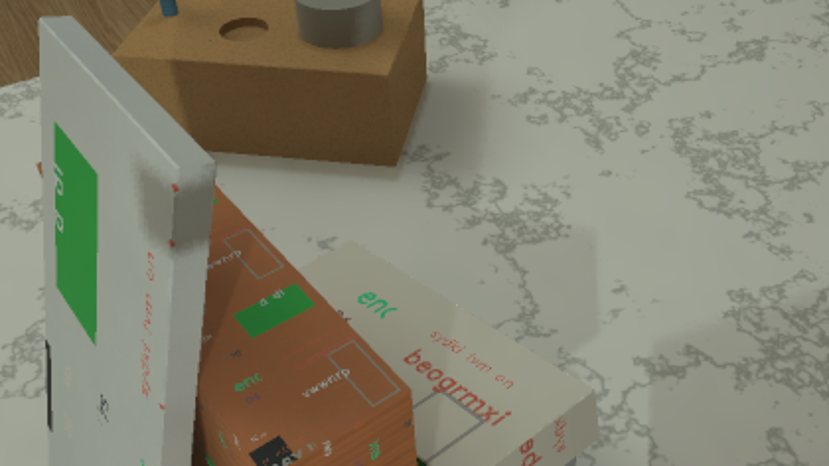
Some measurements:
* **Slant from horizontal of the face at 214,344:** 0 deg
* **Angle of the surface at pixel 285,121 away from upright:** 0 deg
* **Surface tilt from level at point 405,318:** 12 deg
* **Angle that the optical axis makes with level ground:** 41 deg
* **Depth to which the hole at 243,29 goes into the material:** 0.5 centimetres
